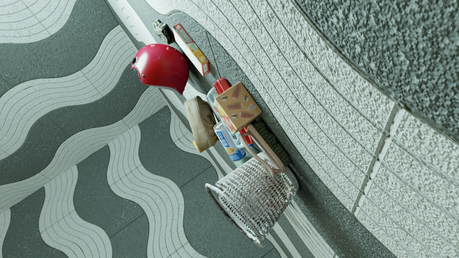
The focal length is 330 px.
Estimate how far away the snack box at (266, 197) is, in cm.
129.1
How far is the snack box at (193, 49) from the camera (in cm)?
99.0
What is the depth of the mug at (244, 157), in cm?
114.0
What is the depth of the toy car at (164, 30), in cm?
119.4
